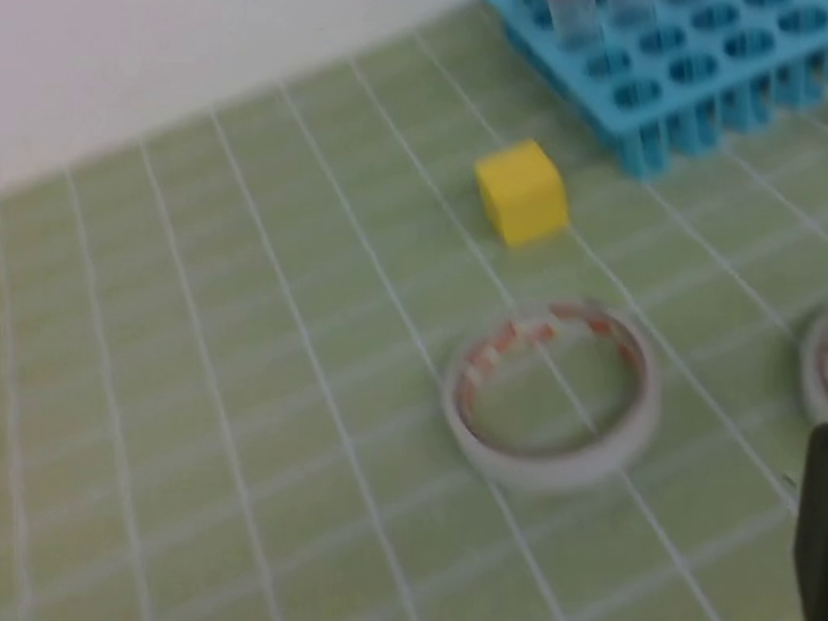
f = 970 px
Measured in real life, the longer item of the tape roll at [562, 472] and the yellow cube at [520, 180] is the tape roll.
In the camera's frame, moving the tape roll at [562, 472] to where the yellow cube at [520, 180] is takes 2cm left, 13cm up and 11cm forward.
